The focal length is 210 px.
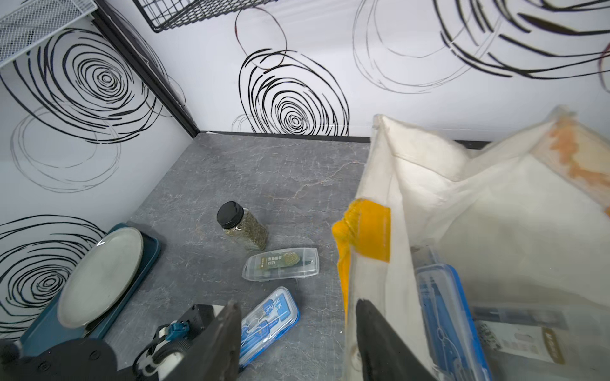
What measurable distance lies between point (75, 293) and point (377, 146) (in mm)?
679

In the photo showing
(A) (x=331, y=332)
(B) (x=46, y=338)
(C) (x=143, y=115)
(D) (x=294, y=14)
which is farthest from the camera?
(C) (x=143, y=115)

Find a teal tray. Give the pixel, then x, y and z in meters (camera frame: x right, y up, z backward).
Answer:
[150,251], at (-0.339, -0.132, -0.488)

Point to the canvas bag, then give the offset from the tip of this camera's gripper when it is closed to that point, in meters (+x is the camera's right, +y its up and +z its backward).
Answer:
(429, 197), offset (0.115, 0.044, -0.093)

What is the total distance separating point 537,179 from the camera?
6.55 inches

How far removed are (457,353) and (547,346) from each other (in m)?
0.061

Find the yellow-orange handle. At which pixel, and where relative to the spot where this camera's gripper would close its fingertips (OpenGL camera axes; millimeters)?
(363, 231), offset (45, 23, -56)

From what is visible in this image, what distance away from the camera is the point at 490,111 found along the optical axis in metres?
0.366

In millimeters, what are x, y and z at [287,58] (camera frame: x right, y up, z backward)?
(-24, 261, -456)

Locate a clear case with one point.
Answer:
[280, 264]

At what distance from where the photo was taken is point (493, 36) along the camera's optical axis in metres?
0.297

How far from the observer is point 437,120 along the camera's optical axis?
415 mm

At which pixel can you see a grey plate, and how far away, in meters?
(98, 277), 0.483 meters

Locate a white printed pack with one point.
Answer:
[521, 337]

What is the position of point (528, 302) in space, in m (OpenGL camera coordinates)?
(0.200, -0.092, -0.185)

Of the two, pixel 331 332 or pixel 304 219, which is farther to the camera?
pixel 304 219

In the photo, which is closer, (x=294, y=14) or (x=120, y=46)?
(x=294, y=14)

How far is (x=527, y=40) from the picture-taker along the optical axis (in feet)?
0.942

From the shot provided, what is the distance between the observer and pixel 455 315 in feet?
0.658

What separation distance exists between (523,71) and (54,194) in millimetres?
962

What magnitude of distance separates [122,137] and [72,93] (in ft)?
0.428

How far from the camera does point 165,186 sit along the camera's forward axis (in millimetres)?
628

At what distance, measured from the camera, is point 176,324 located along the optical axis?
0.776ft
